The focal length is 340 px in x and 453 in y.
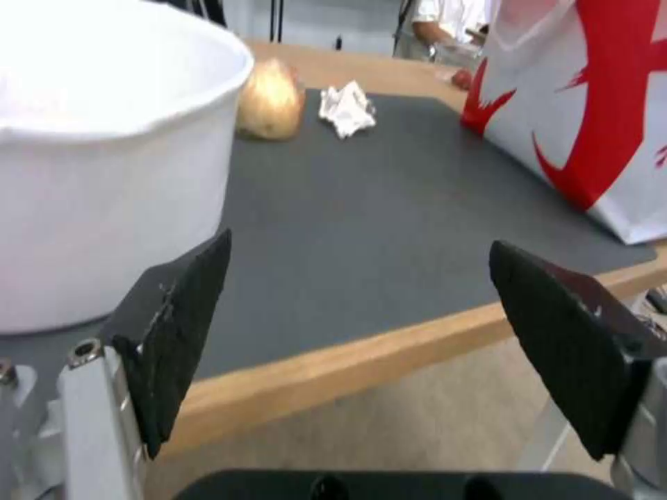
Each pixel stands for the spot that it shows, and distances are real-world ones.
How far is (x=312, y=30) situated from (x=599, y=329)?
3167 mm

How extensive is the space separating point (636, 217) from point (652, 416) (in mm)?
383

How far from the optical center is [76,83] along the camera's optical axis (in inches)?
10.29

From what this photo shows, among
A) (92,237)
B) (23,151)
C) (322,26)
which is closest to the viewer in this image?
(23,151)

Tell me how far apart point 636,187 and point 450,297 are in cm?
25.2

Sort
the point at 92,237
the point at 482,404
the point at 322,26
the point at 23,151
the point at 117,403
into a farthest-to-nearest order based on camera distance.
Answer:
the point at 322,26 > the point at 482,404 > the point at 92,237 > the point at 23,151 > the point at 117,403

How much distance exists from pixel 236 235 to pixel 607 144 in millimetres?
378

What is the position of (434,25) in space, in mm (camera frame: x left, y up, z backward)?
(-591, 987, -1950)

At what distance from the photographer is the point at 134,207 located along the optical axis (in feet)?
0.514

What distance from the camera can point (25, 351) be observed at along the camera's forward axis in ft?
0.532

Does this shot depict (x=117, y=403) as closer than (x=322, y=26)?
Yes

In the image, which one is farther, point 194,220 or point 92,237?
point 194,220

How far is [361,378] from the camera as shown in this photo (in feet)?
0.679

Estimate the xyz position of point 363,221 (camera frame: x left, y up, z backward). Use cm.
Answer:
(-2.7, 2.1, -30.0)

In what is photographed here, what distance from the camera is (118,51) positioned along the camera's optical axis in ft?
0.872

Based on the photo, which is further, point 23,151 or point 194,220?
point 194,220

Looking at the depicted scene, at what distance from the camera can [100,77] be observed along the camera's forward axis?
0.266 m

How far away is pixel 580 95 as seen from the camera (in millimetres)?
360

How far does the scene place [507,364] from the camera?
1.301 m

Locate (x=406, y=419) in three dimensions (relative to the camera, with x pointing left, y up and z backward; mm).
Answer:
(-233, -392, -1059)

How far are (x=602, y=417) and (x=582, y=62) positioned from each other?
0.379m

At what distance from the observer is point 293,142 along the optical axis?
15.02 inches

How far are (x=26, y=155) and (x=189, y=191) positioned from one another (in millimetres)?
72
